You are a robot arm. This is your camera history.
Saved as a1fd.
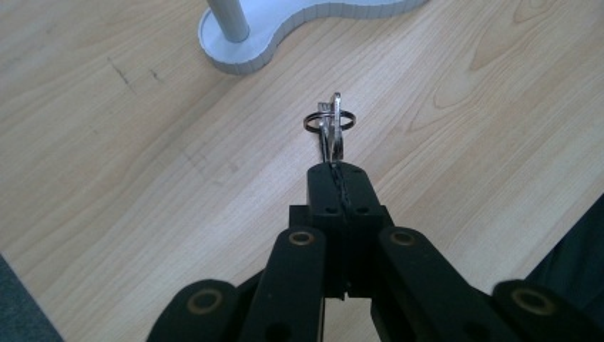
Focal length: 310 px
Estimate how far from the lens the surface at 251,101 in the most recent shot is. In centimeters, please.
Around 23.8 centimetres.
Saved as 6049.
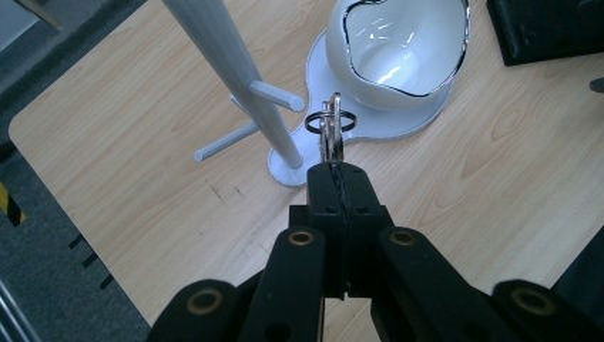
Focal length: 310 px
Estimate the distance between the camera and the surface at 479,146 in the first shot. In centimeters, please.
Around 22.8 centimetres.
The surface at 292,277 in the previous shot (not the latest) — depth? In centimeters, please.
Around 6.0 centimetres.
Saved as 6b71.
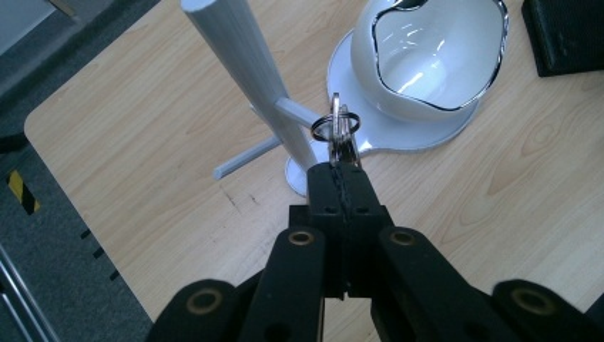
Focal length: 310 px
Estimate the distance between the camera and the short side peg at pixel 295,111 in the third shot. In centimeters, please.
Around 14.3 centimetres.
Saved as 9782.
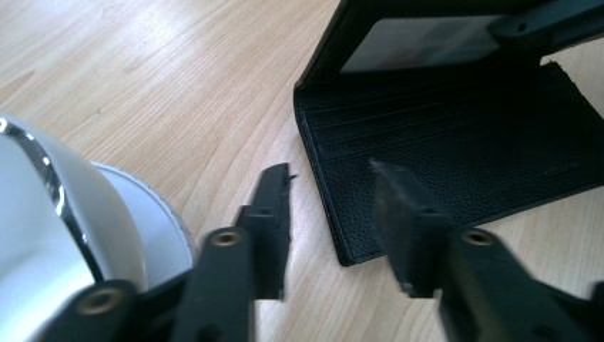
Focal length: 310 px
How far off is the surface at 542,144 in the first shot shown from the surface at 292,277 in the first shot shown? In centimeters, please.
Around 24.8 centimetres.
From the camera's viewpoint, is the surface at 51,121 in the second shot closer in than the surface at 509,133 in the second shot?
No.
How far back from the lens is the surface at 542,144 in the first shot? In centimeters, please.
Around 22.7 centimetres.
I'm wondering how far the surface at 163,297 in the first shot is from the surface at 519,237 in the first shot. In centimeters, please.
Around 25.3 centimetres.
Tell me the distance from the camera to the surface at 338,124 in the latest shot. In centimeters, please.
Around 17.5 centimetres.
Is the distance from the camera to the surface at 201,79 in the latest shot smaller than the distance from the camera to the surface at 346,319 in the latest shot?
No.
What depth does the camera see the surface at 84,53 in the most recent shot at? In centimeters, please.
Around 22.0 centimetres.
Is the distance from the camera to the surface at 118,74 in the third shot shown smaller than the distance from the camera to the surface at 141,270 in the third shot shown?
No.
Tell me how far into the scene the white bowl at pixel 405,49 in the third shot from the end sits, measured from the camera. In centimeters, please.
Around 35.4 centimetres.
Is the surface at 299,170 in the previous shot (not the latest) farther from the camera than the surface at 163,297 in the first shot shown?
Yes.
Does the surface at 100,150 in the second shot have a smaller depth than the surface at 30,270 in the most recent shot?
No.
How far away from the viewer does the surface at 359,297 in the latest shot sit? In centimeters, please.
Around 15.6 centimetres.
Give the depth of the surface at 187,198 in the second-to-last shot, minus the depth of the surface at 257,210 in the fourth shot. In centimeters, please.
27.7 centimetres.
